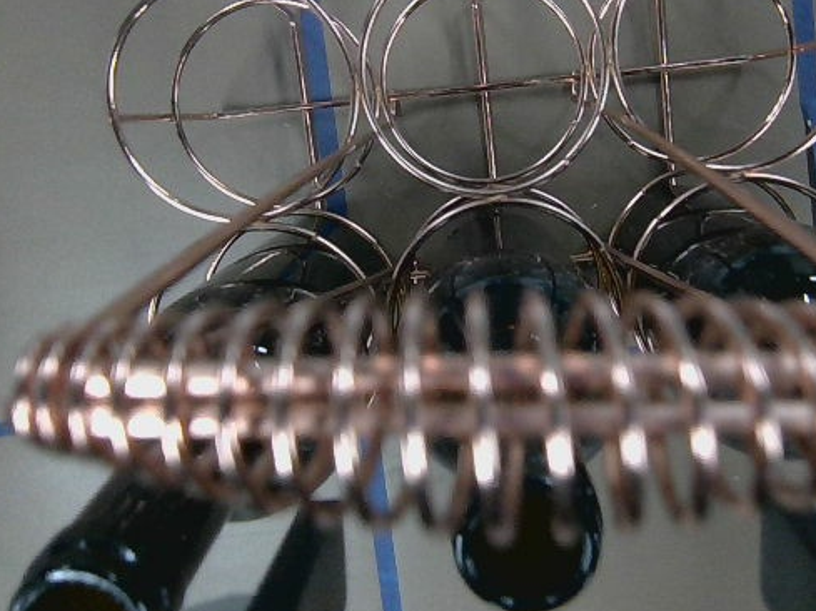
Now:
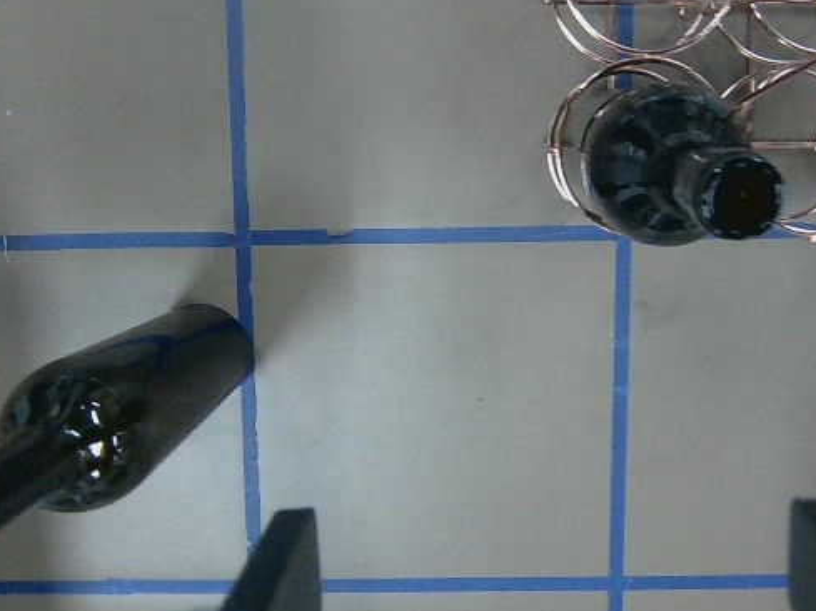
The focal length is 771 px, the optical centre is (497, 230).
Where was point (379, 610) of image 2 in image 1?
out of view
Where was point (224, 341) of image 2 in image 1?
out of view
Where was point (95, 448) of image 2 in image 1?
out of view
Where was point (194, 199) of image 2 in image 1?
out of view
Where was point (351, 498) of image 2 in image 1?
out of view
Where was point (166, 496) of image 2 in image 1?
out of view
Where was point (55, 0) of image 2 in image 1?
out of view
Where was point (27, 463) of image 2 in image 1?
out of view
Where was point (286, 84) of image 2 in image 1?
out of view
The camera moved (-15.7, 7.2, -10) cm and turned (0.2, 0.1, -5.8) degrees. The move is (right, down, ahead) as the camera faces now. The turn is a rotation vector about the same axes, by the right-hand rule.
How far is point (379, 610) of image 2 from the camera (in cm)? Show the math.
In image 1: out of view, so can't triangulate
Depth by eye ~ 52.4 cm
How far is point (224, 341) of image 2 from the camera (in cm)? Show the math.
In image 1: out of view, so can't triangulate
Depth by eye ~ 46.9 cm
